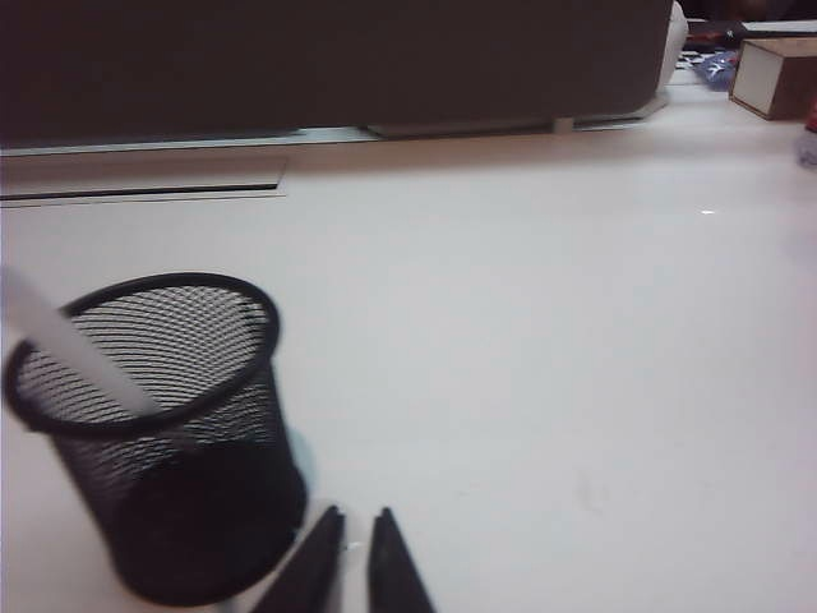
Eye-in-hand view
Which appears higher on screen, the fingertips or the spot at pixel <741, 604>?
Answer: The fingertips are higher in the 2D image.
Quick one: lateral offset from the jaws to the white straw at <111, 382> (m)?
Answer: 0.068 metres left, roughly.
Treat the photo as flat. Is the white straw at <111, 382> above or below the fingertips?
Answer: In the photo, the white straw at <111, 382> is above the fingertips.
